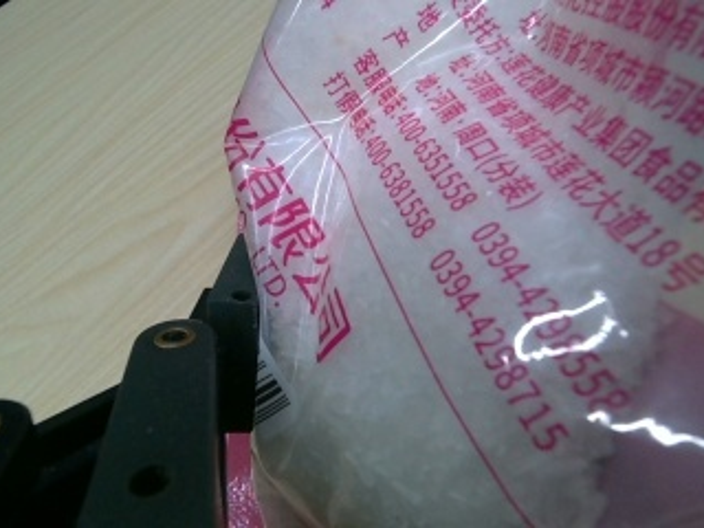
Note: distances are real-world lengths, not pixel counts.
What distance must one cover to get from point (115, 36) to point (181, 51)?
7.0cm

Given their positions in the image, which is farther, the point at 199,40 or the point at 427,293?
the point at 199,40

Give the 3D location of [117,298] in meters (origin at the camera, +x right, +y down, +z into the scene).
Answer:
(-0.091, 0.013, 0.182)

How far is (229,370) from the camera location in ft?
0.260

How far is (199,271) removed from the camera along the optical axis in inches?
7.02

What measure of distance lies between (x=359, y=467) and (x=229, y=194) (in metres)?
0.147

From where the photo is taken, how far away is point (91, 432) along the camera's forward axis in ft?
0.211

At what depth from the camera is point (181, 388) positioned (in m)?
0.061

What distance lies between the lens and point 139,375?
0.062 metres

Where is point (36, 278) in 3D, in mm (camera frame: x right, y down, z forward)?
(-137, 6, 201)

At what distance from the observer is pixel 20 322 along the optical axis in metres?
0.190

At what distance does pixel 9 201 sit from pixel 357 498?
251 mm

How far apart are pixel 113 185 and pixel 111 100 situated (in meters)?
0.071

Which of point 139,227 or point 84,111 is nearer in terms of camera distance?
point 139,227

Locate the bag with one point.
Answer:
(482, 273)

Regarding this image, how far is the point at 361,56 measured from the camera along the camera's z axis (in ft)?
0.360

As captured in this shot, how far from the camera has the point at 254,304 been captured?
0.083 metres
